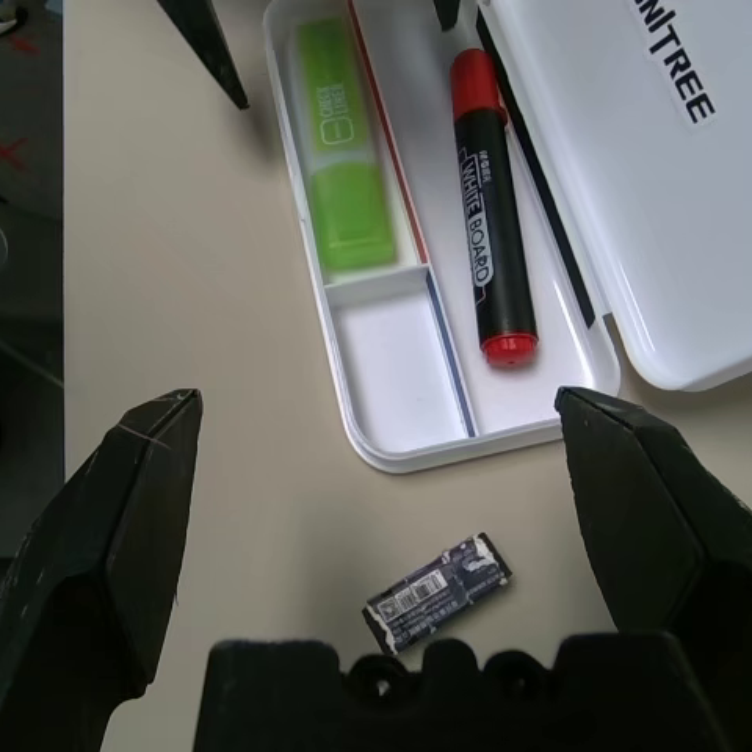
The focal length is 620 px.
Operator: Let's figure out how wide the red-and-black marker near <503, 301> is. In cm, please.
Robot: 1.7 cm
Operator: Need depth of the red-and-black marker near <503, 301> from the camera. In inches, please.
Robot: 7.8 in
